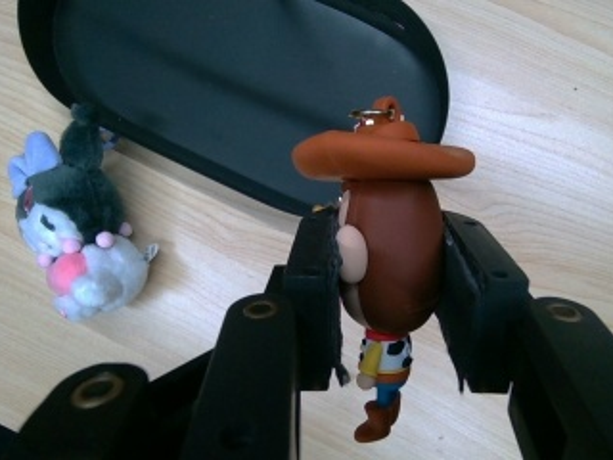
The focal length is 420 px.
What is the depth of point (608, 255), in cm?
28.0
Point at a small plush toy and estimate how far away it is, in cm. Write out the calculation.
Position in the image: (73, 225)
Opposite edges: (39, 133), (119, 305)
Span in the image = √((119 − 39)² + (305 − 133)²) = 190 px
Actual span ≈ 11.5 cm
Depth = focal length × actual span / span in the image = 420 × 11.5 / 190 = 25.4 cm
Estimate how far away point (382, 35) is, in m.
0.287
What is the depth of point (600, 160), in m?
0.281
